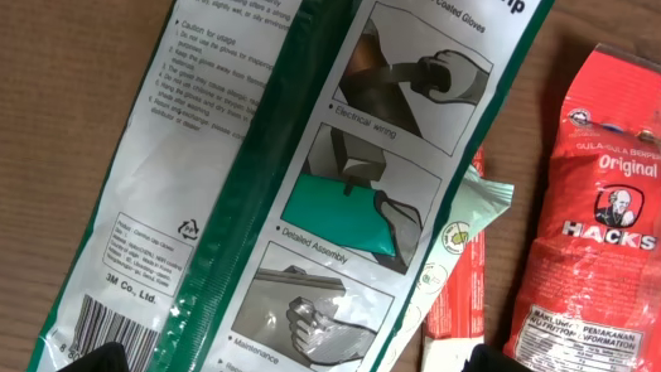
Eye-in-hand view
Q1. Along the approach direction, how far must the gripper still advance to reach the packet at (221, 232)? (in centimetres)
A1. Around 6.7 centimetres to go.

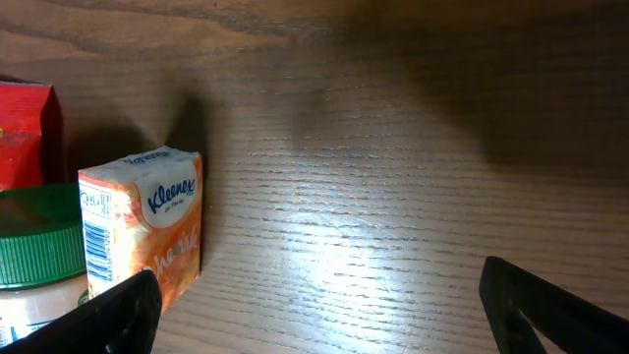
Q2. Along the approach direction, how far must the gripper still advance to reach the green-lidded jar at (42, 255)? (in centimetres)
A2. Around 3.3 centimetres to go.

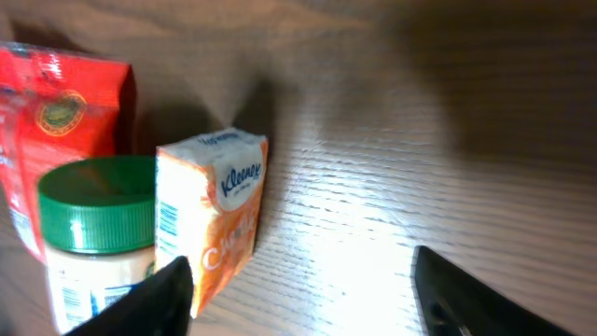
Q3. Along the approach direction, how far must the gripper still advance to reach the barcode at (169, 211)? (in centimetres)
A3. Around 2.8 centimetres to go.

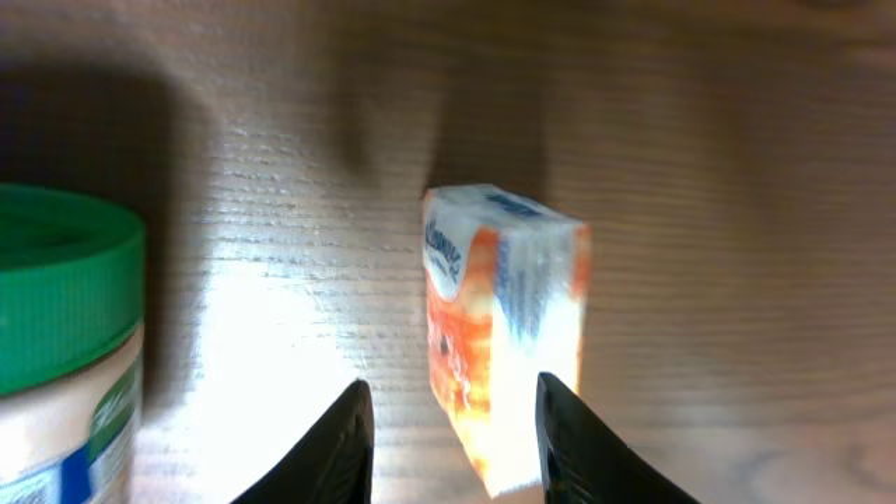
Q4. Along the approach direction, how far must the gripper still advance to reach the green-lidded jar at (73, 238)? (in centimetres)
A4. Around 1.8 centimetres to go.

